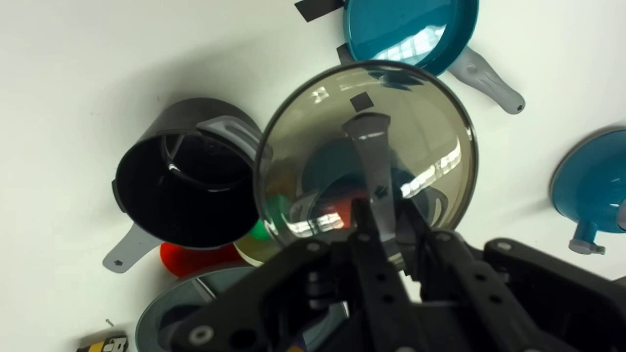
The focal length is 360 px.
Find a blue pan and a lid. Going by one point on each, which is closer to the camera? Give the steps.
Blue pan: at (413, 32), depth: about 32.3 cm
Lid: at (370, 131), depth: about 16.8 cm
Compare the depths: 16.8 < 32.3
Answer: lid
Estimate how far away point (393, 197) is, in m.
0.169
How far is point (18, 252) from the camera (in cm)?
37.8
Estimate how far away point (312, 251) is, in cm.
11.7
